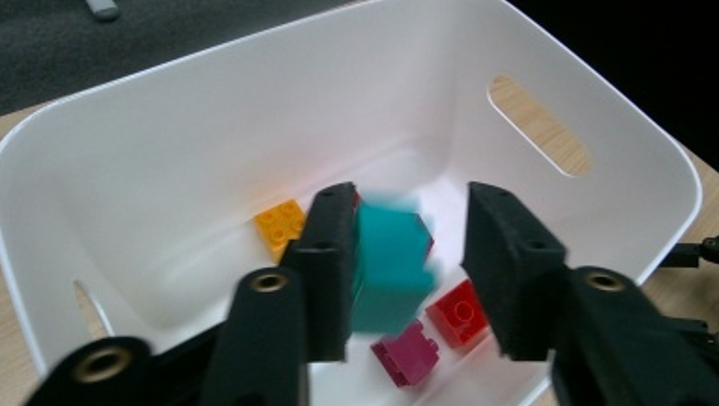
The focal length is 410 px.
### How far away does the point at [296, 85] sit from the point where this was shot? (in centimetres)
about 22.6 centimetres

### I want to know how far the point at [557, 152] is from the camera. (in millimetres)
about 379 millimetres

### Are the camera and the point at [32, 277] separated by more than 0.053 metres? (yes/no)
yes

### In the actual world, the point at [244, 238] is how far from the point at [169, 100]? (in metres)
about 0.126 metres

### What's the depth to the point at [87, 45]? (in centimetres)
about 118.3 centimetres

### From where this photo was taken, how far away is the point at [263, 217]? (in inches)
about 10.9 inches

